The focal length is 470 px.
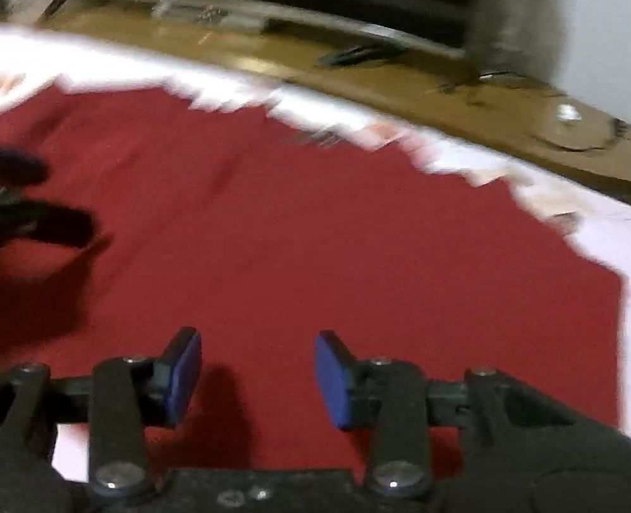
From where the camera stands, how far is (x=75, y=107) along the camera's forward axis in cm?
33.2

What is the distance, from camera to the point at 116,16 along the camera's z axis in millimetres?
958

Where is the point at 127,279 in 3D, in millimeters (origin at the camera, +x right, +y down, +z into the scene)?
(-88, 12, 210)

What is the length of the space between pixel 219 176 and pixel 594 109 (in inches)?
35.91

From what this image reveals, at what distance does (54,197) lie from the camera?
0.805 feet

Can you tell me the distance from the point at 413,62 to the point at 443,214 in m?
0.680

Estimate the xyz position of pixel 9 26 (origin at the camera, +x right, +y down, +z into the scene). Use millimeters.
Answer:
(-784, -597, 925)

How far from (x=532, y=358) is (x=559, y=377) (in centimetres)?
1.7

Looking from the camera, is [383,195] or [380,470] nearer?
[380,470]

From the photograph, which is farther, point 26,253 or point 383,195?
point 383,195

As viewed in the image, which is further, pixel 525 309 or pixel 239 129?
pixel 239 129

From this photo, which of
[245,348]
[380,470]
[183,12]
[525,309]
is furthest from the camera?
[183,12]

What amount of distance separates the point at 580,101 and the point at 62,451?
1.135 m

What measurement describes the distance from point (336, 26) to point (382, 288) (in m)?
0.745

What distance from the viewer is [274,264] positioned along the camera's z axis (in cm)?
23.2

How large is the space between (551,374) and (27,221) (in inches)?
9.37

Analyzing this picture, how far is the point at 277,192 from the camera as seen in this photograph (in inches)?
10.95

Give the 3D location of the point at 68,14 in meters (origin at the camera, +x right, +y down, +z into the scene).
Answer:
(-0.626, -0.626, 0.977)

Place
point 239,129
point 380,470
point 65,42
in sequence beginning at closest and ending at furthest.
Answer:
point 380,470
point 239,129
point 65,42

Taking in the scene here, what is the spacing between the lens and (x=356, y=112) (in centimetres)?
41.9

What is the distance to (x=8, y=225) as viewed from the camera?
0.522 ft

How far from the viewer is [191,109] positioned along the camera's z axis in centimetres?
35.2

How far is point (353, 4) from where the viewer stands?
778mm
